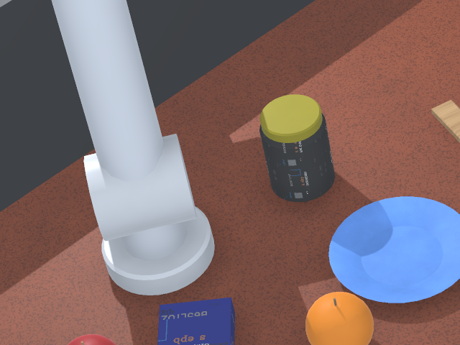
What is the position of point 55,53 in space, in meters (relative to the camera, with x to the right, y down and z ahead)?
(-0.225, -0.154, 1.971)

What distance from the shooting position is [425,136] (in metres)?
1.931

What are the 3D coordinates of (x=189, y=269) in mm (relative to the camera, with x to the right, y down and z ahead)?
(-48, 114, 1797)

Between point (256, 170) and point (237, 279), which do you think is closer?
point (237, 279)

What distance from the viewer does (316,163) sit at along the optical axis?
1.840m

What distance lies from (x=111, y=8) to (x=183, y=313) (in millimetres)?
365

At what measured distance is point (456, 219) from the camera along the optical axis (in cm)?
179.6

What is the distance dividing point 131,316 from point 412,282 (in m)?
0.331

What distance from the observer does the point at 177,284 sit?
1801 millimetres

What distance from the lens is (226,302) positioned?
5.729 feet

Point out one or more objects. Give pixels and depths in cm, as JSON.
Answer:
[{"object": "plate", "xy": [397, 249], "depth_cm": 179.3}]

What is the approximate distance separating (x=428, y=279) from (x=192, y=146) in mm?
399

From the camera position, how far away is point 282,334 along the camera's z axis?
173.5 cm

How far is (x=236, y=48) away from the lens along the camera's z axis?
2.190m

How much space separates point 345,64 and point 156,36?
10.22 inches

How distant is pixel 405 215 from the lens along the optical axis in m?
1.823

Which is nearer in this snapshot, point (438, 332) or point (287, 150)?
point (438, 332)

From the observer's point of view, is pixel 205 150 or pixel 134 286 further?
pixel 205 150
